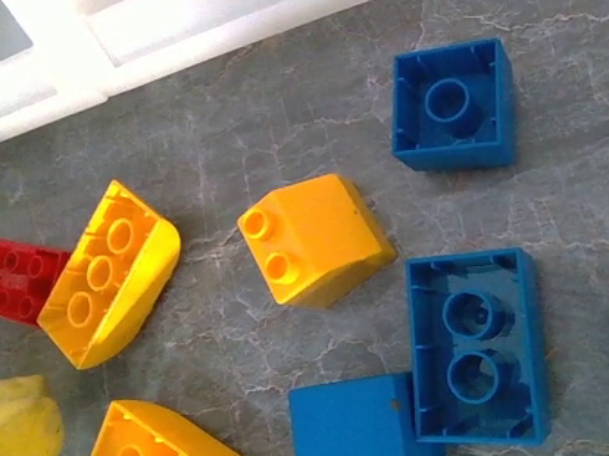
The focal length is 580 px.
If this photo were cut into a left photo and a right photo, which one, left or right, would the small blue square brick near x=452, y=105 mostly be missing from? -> left
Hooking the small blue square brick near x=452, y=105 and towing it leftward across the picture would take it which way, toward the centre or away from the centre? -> toward the centre
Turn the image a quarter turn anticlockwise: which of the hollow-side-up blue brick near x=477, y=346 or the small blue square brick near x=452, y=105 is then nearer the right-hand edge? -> the hollow-side-up blue brick
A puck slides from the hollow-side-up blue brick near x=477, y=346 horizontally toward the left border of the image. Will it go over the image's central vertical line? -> yes
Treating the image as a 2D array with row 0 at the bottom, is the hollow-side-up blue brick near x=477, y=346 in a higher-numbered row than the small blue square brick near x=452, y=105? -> no
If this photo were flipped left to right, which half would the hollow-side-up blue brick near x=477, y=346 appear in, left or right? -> left
